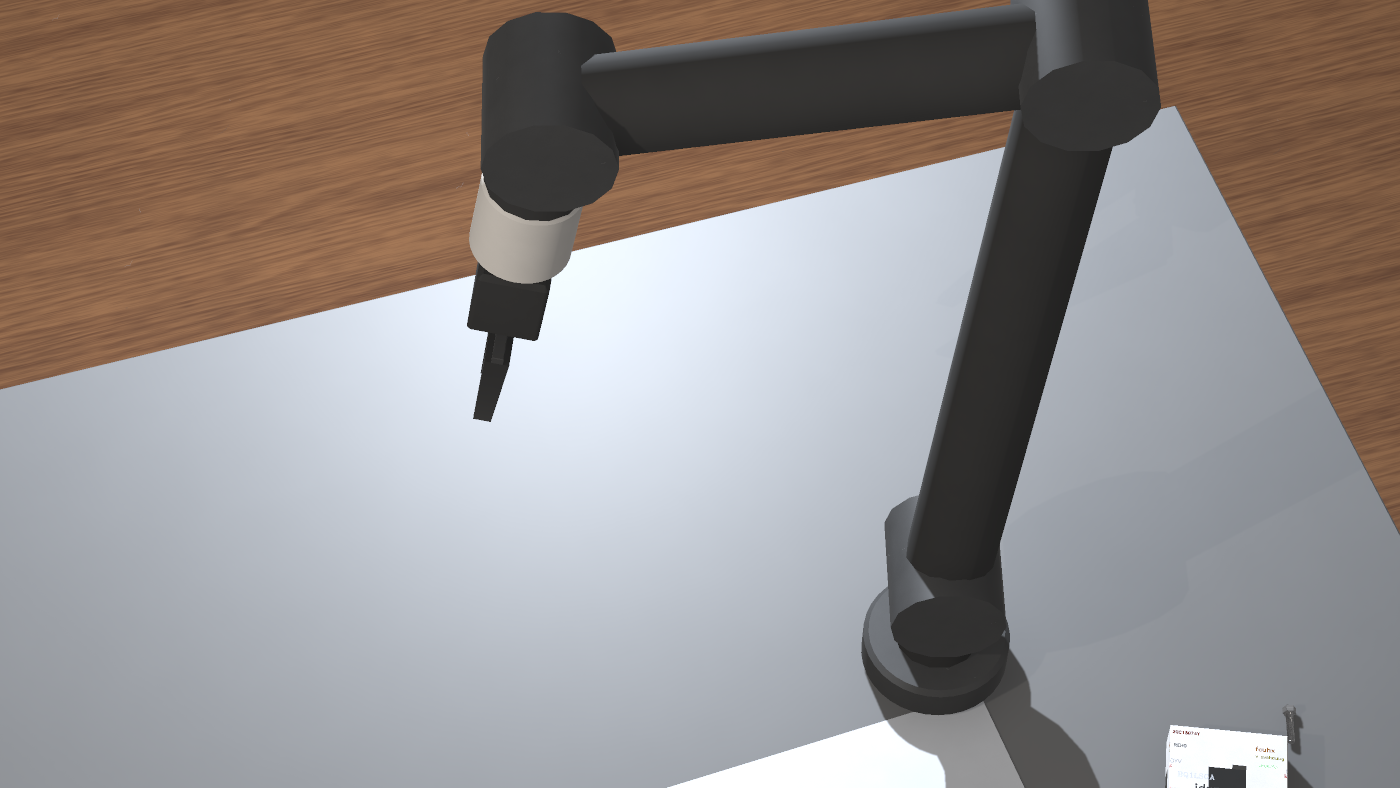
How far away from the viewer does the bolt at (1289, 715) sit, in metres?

Roughly 2.86 meters.

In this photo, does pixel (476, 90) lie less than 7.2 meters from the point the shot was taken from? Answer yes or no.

Yes.

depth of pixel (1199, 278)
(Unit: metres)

Roughly 3.12 meters.

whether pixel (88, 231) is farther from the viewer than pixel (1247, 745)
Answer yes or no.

Yes.

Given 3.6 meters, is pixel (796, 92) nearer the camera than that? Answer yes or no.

Yes.

